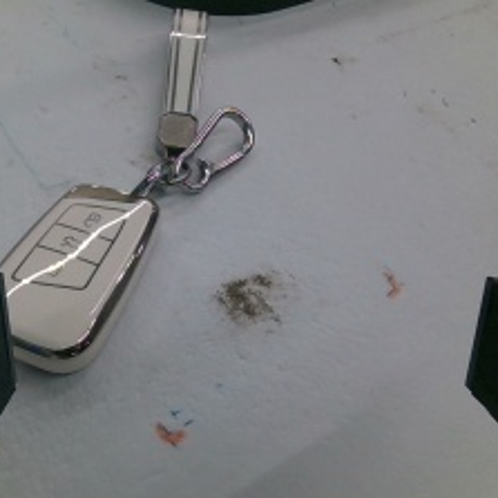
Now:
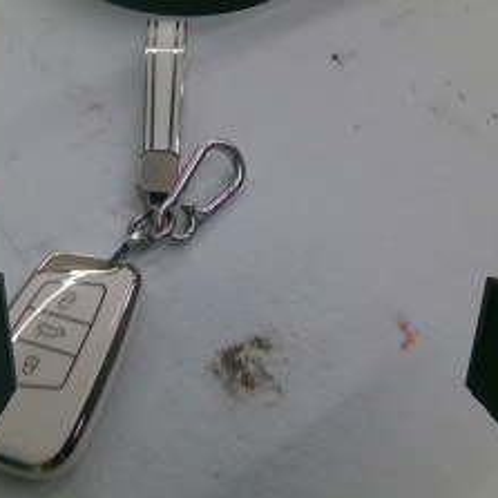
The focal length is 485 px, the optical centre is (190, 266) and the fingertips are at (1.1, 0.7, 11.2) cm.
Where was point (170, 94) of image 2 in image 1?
[191, 70]
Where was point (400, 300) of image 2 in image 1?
[388, 257]
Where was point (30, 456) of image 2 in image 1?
[49, 343]
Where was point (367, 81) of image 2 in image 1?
[363, 82]
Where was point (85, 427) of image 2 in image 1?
[100, 330]
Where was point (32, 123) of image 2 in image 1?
[61, 85]
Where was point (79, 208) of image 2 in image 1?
[102, 156]
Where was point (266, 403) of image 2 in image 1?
[266, 329]
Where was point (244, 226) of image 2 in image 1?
[251, 185]
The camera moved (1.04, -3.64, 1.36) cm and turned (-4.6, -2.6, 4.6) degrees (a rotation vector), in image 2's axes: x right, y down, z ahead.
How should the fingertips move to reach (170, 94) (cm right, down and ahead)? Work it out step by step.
In image 1: (191, 70)
Lens distortion: small
With the camera's turn undone = (191, 70) rotated by (4.6, 2.6, -4.6) degrees = (196, 23)
Parallax in y = 23 - 94 = -71 px
Pixels from centre = 23 - 266 = -243 px
Depth = (focal length · move down - pixels from centre · move ahead) / parallax = (485 · (-3.64) - (-243) · 1.36) / (-71) = (-1765.4 - (-330.48)) / (-71) = -1434.92 / (-71) = 20.2 cm
Right of the camera = (x - centre x) · depth / focal length = (170 - 190) · 20.2 / 485 = -0.8 cm
Down from the camera = (y - centre y) · depth / focal length = (94 - 266) · 20.2 / 485 = -7.2 cm
From the fingertips = (right, down, depth) - fingertips = (-0.8, -7.2, 20.2) - (1.1, 0.7, 11.2) = (-1.9, -7.9, 9.0) cm
Between the fingers? no
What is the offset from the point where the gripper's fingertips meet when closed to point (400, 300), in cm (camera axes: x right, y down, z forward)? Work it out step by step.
In image 1: (388, 257)
Lens distortion: small
With the camera's turn undone = (388, 257) rotated by (4.6, 2.6, -4.6) degrees = (412, 200)
Parallax in y = 200 - 300 = -100 px
Pixels from centre = 200 - 266 = -66 px
Depth = (focal length · move down - pixels from centre · move ahead) / parallax = (485 · (-3.64) - (-66) · 1.36) / (-100) = (-1765.4 - (-89.76)) / (-100) = -1675.64 / (-100) = 16.8 cm
Right of the camera = (x - centre x) · depth / focal length = (400 - 190) · 16.8 / 485 = 7.3 cm
Down from the camera = (y - centre y) · depth / focal length = (300 - 266) · 16.8 / 485 = 1.2 cm
From the fingertips = (right, down, depth) - fingertips = (7.3, 1.2, 16.8) - (1.1, 0.7, 11.2) = (6.2, 0.5, 5.6) cm
Between the fingers? no
